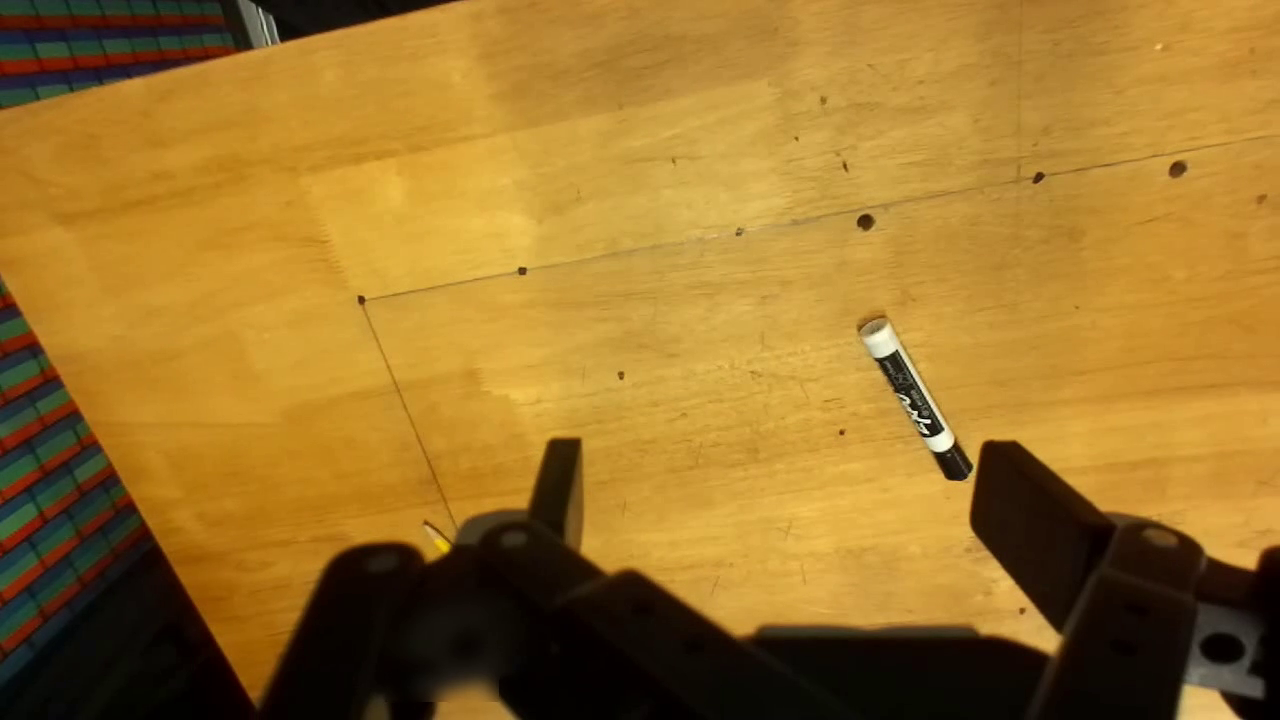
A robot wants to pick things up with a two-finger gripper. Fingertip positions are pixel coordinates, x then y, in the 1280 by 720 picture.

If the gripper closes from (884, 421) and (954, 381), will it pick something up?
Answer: Yes

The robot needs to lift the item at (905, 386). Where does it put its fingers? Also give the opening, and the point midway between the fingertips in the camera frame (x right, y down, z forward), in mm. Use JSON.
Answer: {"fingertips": [[885, 411], [944, 382]], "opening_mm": 38, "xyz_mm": [164, 19, 442]}

